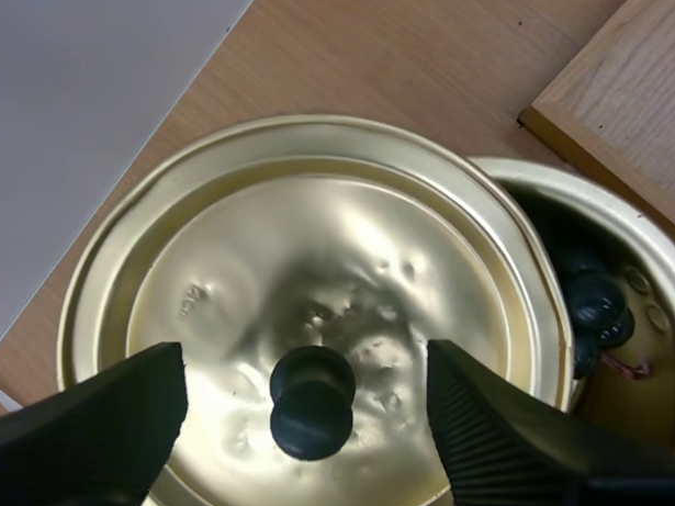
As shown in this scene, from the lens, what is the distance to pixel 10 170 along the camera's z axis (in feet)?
0.862

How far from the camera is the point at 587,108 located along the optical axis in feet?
0.632

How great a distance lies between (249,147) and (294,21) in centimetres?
13.1

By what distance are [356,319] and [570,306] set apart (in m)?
0.071

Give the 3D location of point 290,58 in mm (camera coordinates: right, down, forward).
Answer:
(-25, -104, 227)

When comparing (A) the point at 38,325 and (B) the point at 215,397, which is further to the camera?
(A) the point at 38,325

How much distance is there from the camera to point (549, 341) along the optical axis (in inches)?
5.26

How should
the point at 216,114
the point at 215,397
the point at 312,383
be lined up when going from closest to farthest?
the point at 312,383 < the point at 215,397 < the point at 216,114

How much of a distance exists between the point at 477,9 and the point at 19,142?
0.272 m

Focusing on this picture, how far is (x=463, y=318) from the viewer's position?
0.136 metres

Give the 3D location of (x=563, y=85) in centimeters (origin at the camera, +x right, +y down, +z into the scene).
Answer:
(9.8, -7.3, 18.0)

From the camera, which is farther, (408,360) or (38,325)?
(38,325)

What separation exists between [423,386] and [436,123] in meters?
0.134

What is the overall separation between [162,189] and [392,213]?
7.1 centimetres

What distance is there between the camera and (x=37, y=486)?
0.069m

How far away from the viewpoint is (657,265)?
0.442 ft

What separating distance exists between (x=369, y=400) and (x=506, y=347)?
0.048 m

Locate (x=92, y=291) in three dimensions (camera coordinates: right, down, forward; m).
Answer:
(-0.077, 0.012, 0.136)

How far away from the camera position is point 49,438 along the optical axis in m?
0.073

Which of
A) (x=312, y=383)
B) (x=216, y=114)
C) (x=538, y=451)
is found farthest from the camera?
(x=216, y=114)

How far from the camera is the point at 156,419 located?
4.28 inches

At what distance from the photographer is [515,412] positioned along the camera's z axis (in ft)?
0.251

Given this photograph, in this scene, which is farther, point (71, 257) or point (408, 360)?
point (71, 257)
